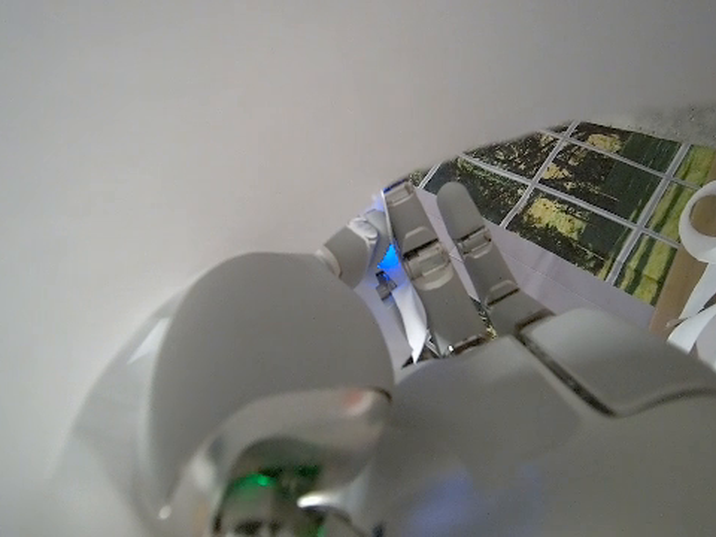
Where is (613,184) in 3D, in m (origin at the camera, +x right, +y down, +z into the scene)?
(0.507, -0.153, 0.642)

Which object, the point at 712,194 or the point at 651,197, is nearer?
the point at 712,194

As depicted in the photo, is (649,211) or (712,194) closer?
(712,194)

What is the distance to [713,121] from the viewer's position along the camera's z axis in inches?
24.17

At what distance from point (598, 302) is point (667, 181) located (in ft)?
0.931

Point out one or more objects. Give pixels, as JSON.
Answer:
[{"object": "paper sheet", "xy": [199, 149]}]

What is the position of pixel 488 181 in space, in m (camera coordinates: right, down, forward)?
(0.286, -0.175, 0.719)

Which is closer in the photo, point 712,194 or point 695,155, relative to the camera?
point 712,194

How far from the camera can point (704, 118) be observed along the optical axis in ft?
2.033

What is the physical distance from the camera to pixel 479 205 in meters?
0.693

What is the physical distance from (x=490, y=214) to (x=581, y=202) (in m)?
0.173

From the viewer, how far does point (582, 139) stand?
706 mm

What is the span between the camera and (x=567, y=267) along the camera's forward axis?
1.938 feet

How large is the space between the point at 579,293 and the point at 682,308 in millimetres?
145

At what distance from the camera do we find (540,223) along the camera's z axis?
644 millimetres

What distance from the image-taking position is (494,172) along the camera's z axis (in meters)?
0.725

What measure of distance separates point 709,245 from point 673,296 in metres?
0.131

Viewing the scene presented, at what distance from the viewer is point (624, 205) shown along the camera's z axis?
24.34 inches
